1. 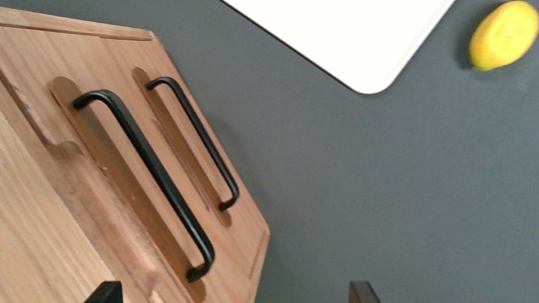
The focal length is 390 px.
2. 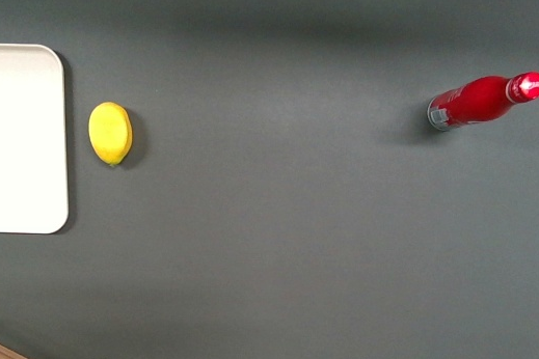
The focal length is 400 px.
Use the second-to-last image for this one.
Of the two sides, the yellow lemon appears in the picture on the right.
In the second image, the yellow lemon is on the left.
